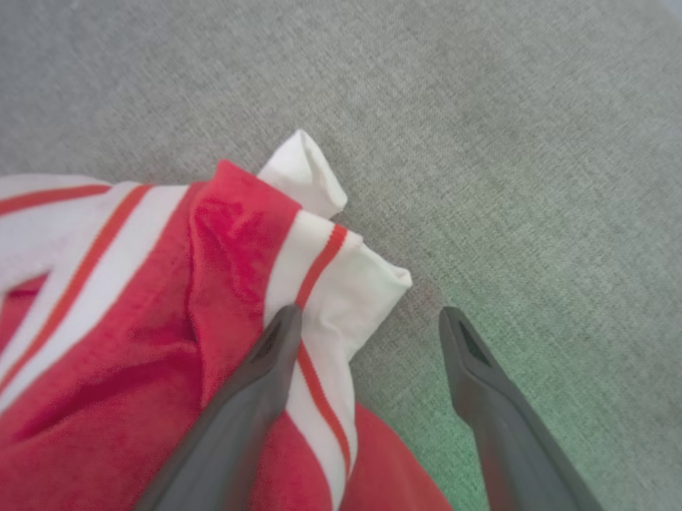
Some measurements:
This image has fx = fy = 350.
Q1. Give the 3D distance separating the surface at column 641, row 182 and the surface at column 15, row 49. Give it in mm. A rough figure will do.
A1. The Euclidean distance from the surface at column 641, row 182 to the surface at column 15, row 49 measures 238 millimetres.

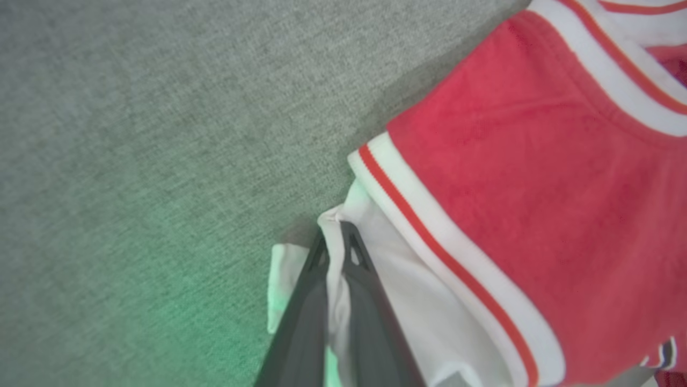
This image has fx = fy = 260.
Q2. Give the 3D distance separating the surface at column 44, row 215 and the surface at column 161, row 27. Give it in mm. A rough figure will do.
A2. The Euclidean distance from the surface at column 44, row 215 to the surface at column 161, row 27 measures 74 millimetres.

